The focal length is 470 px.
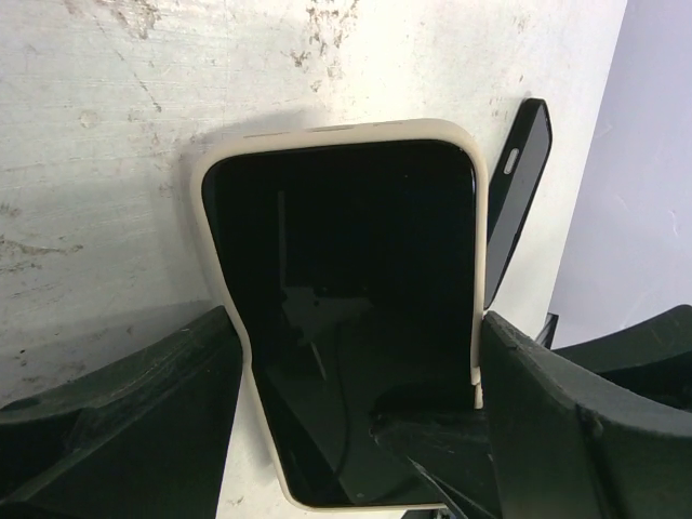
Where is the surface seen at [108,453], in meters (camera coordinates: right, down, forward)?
(-0.038, 0.031, 0.076)

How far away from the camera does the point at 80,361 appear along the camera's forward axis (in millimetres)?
119

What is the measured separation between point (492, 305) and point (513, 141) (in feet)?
0.513

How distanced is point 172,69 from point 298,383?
0.313 feet

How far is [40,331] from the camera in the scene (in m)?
0.109

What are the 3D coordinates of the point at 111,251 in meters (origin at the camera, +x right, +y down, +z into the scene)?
(-0.057, -0.002, 0.117)

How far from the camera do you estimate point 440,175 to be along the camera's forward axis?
11.7cm

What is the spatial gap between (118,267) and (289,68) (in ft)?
0.251

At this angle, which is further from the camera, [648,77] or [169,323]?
[648,77]

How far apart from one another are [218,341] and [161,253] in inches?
1.11

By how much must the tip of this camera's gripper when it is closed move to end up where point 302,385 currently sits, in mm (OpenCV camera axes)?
(-18, 21, 0)

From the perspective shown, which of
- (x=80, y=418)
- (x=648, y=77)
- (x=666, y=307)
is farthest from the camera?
(x=666, y=307)

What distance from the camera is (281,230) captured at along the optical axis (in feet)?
0.417

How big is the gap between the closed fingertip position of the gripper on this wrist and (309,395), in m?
0.030

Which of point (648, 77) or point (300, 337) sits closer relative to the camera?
point (300, 337)

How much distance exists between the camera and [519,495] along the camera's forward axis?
0.322 feet

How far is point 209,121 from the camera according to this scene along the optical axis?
129 millimetres

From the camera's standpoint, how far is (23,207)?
0.327 feet

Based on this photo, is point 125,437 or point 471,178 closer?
point 125,437

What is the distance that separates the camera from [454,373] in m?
0.144

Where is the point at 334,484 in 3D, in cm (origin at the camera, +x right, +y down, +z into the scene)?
(-0.4, 8.2, 17.0)

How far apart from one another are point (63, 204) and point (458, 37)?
0.191 metres

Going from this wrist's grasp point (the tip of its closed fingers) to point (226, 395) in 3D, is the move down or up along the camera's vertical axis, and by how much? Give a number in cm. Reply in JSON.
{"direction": "down", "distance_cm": 1.9}

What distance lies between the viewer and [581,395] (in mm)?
77

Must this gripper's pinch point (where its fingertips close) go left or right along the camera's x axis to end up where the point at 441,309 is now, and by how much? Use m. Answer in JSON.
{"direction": "right", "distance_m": 0.023}

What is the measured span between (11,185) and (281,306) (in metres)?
0.069

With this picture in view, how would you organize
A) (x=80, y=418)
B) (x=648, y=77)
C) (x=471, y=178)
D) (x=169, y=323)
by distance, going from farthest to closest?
(x=648, y=77) > (x=169, y=323) > (x=471, y=178) > (x=80, y=418)
